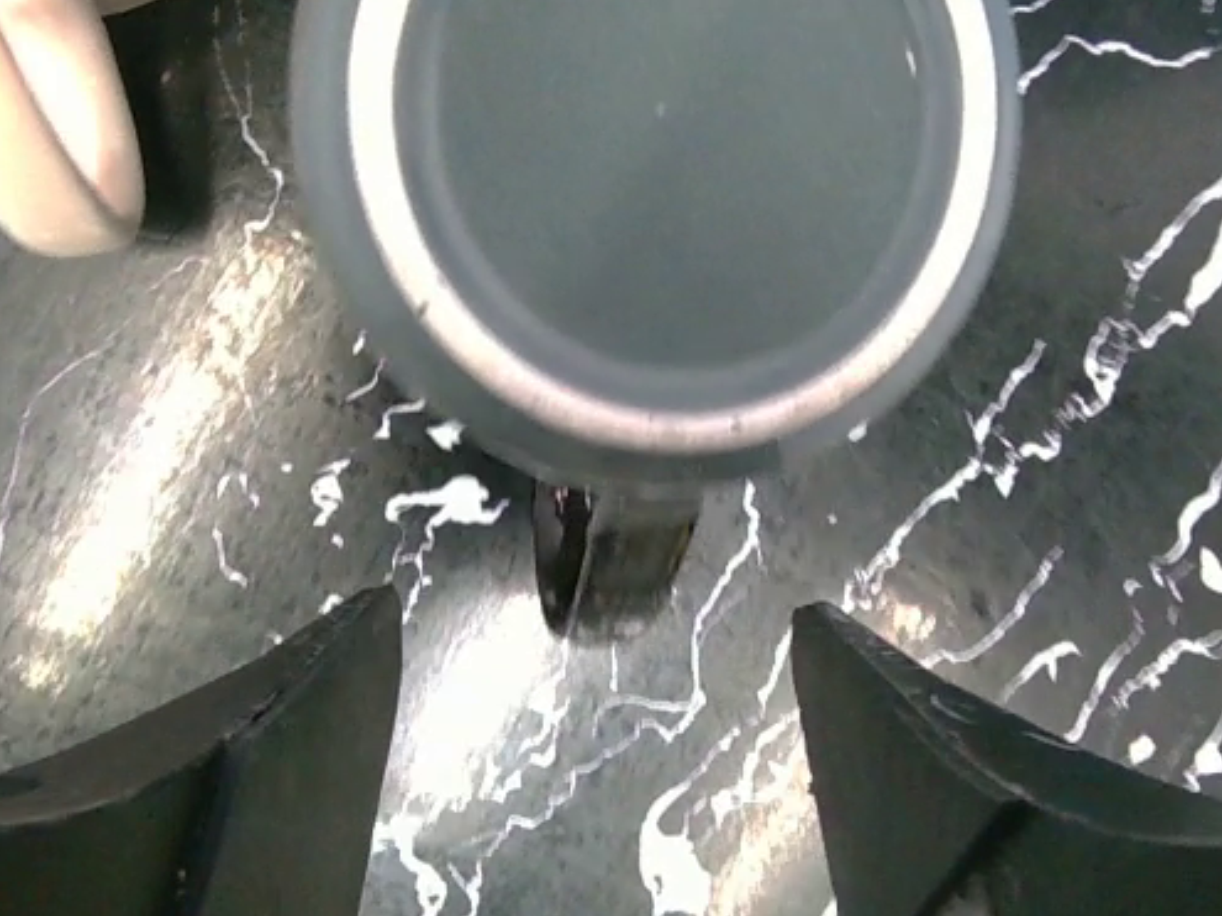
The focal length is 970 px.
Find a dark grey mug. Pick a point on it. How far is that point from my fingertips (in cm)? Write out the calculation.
Where the fingertips would meet: at (601, 620), depth ≈ 14.9 cm
Dark grey mug: at (655, 164), depth ≈ 10.4 cm
Ahead = object depth - fingertip depth = 10.4 - 14.9 = -4.5 cm
Right of the fingertips ≈ 0.6 cm
Down from the fingertips ≈ -5.5 cm
Total distance = √(ahead² + right² + down²) = √((-4.5)² + 0.6² + (-5.5)²) = 7.1 cm
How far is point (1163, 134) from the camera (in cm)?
20.3
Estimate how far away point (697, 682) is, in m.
0.214
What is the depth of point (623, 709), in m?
0.213
